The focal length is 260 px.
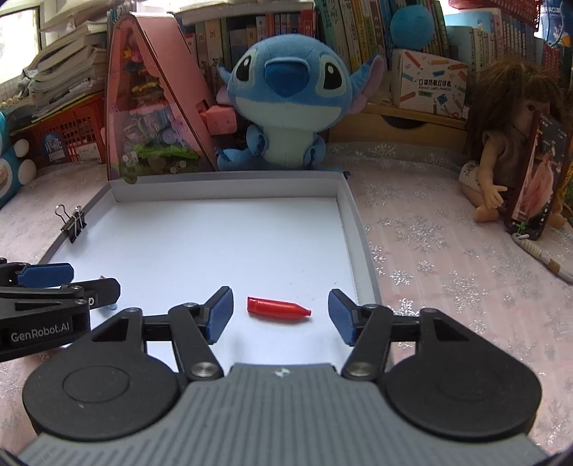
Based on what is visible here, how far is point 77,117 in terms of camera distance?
14.34 inches

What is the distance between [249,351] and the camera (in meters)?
0.167

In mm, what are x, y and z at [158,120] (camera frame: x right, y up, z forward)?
(-164, 141, 304)

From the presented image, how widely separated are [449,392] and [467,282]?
0.703 ft

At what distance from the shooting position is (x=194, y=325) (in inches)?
3.11

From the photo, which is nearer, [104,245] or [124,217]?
[104,245]

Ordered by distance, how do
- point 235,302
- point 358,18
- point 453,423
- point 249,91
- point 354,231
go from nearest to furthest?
point 453,423, point 235,302, point 354,231, point 249,91, point 358,18

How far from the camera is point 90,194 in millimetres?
336

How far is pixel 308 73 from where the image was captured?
9.58 inches

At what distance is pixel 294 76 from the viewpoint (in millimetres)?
245

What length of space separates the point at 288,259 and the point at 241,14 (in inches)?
14.49

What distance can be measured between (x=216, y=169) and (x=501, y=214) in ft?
1.271

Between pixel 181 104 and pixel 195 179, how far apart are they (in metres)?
0.095

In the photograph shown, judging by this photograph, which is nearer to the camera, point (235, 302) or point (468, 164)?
point (235, 302)

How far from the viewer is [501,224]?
0.882 ft

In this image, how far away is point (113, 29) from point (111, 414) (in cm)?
36.4

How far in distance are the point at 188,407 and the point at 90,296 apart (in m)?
0.137

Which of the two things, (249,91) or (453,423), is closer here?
(453,423)

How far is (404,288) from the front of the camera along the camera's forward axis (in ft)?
0.676

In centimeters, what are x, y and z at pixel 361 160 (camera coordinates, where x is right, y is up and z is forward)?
(11.4, 9.8, 36.6)

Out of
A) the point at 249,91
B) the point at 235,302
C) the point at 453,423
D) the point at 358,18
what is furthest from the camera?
the point at 358,18

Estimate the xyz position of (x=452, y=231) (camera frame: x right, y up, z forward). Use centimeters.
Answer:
(19.3, -0.4, 26.0)

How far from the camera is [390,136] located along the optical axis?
0.372 m
